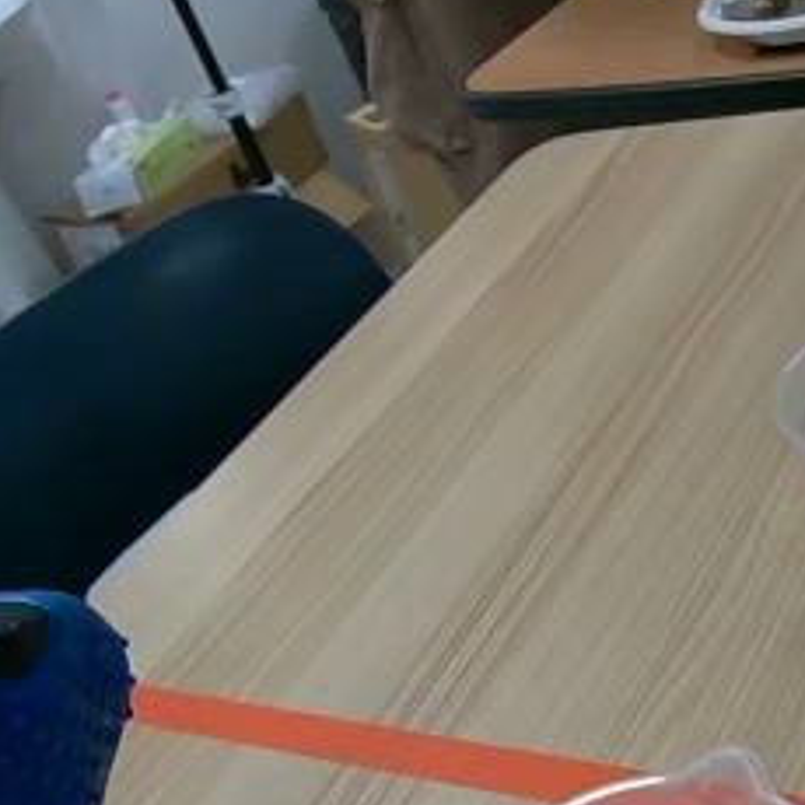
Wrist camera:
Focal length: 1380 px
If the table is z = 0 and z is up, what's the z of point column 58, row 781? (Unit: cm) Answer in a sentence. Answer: Relative to the table, the height of point column 58, row 781 is 26.6 cm.
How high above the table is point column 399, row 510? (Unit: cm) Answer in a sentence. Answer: Point column 399, row 510 is 0.0 cm above the table.
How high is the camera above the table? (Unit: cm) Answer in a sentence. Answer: The camera is 32.8 cm above the table.
